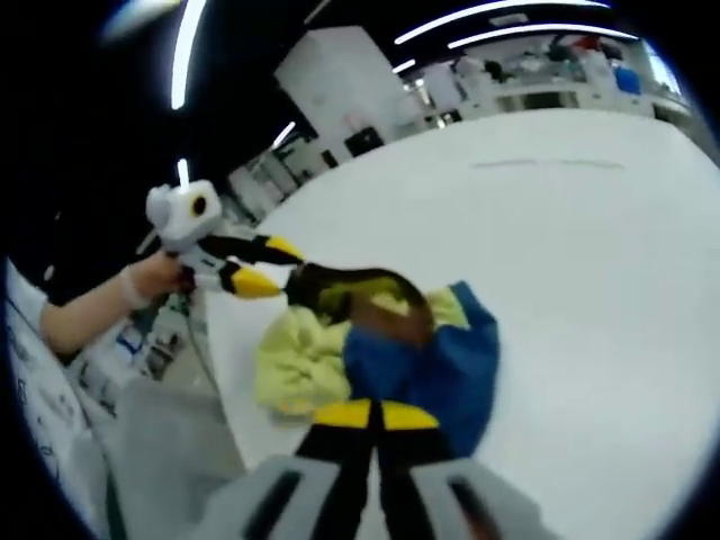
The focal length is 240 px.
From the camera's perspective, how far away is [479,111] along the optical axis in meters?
1.53

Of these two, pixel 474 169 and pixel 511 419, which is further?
pixel 474 169

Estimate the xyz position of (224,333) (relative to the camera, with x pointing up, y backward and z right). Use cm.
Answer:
(-10.1, -45.8, -33.1)

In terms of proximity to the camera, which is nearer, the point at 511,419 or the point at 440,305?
the point at 511,419

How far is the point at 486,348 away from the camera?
127 mm

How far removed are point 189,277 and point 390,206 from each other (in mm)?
362

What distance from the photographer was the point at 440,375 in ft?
0.39

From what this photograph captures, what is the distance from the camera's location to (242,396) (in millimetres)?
262

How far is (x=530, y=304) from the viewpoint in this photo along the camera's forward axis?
0.507 ft

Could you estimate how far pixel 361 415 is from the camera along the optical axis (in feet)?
0.29

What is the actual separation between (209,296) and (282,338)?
90.4 centimetres

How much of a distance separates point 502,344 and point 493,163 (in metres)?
0.37

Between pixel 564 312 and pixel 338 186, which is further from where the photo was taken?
pixel 338 186

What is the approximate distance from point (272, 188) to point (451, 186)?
18.607ft

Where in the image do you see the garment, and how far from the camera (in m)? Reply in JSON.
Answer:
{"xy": [422, 354], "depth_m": 0.134}

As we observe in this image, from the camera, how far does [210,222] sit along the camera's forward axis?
0.763 ft

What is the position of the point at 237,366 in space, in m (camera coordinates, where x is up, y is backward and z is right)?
(-0.124, -0.324, -0.213)

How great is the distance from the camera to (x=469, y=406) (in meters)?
0.11
